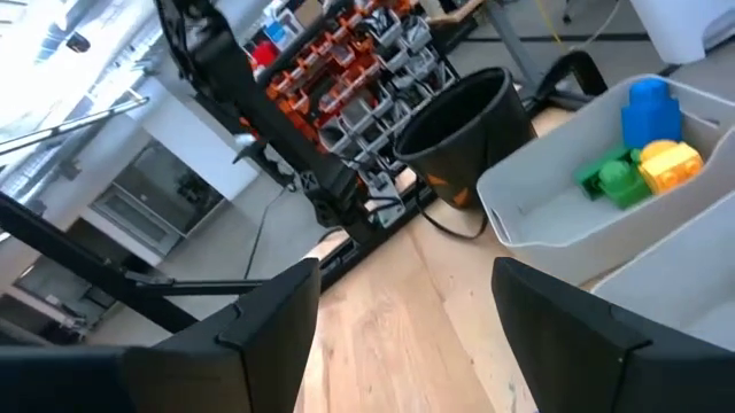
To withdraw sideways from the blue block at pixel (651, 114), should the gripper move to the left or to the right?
left
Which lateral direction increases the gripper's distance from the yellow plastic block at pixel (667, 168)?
left
